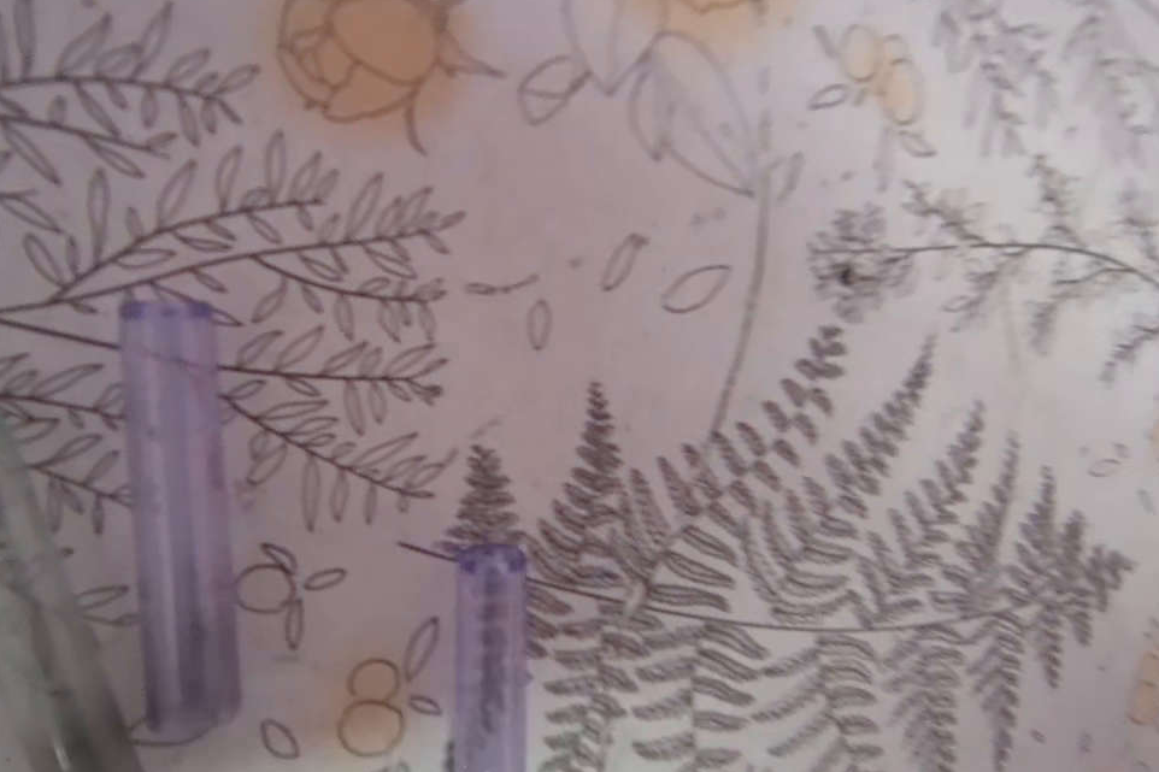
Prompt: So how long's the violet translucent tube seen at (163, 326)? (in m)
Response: 0.048 m.

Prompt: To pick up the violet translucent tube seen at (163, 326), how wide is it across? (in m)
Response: 0.010 m.

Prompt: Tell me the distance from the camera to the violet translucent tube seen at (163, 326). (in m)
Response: 0.085 m.

